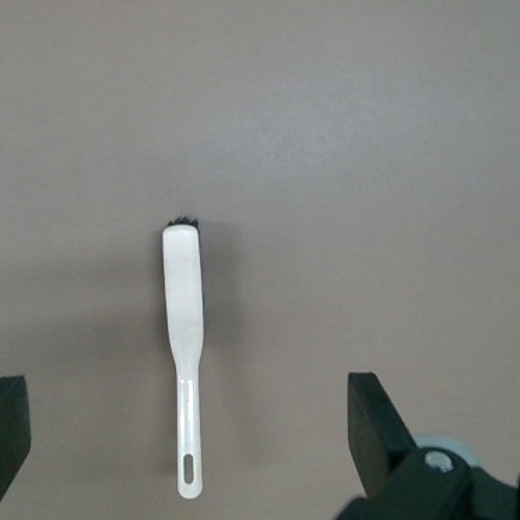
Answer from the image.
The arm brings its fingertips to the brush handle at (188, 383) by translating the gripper 2.4 cm left, 19.6 cm down and 39.0 cm forward.
